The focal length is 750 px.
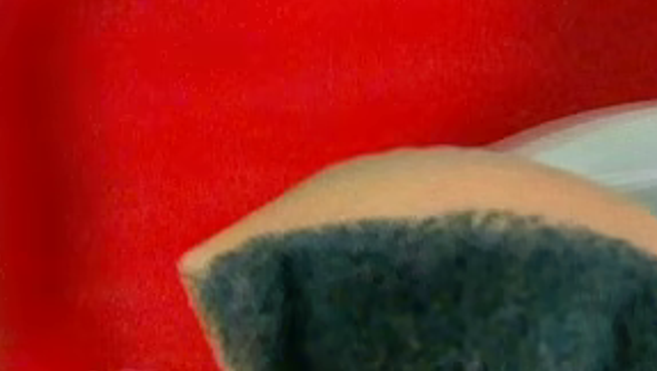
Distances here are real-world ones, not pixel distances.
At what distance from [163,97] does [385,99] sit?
1.68 inches

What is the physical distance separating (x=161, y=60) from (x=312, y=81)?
0.096 ft

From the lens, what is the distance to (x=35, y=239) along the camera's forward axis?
0.500ft

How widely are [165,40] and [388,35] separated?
4.3cm

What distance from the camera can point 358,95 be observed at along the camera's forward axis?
0.482 ft

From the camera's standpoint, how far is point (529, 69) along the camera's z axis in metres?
0.143

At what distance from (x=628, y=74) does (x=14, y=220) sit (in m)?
0.122

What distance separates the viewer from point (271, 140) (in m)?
0.149

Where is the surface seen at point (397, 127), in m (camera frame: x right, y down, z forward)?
(0.014, -0.011, 0.146)

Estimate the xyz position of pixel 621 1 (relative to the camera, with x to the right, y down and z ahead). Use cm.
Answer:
(5.7, -3.6, 14.1)

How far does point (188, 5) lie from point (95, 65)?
0.070 feet

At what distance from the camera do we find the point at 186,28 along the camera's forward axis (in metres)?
0.151

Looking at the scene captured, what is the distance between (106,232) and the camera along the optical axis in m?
0.151

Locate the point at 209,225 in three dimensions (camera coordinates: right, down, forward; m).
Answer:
(-0.022, 0.008, 0.149)

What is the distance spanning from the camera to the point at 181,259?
148 mm

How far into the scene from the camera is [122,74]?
0.152 meters

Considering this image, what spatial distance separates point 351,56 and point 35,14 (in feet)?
0.199

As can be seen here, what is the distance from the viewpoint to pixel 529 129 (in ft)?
0.467
